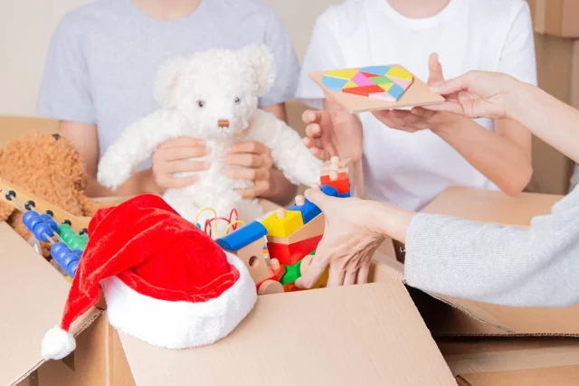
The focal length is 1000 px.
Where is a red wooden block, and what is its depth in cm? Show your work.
Position in the image: (293, 250)
Endpoints: (270, 256), (321, 239)
Size in the image = sqrt((321 - 270)^2 + (256 - 239)^2) = 54 px
Actual size: about 7.4 cm
Depth = focal length * actual size / size in the image = 1000 * 7.4 / 54 = 137.0 cm
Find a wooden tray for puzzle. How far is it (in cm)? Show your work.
Position in the image: (376, 104)
Endpoints: (309, 76), (443, 99)
Size in the image = sqrt((443 - 309)^2 + (99 - 76)^2) = 136 px
Actual size: about 19.1 cm
Depth = focal length * actual size / size in the image = 1000 * 19.1 / 136 = 140.4 cm
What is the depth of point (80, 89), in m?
1.953
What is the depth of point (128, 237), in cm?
116.5
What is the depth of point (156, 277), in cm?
114.6
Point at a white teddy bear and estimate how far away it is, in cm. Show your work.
Position in the image: (216, 121)
Endpoints: (100, 161), (270, 114)
Size in the image = sqrt((270 - 100)^2 + (161 - 114)^2) = 176 px
Actual size: about 28.3 cm
Depth = focal length * actual size / size in the image = 1000 * 28.3 / 176 = 160.8 cm
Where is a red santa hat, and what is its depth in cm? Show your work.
Position in the image: (156, 279)
Endpoints: (74, 276), (253, 285)
Size in the image = sqrt((253 - 74)^2 + (285 - 276)^2) = 179 px
Actual size: about 20.6 cm
Depth = focal length * actual size / size in the image = 1000 * 20.6 / 179 = 115.1 cm
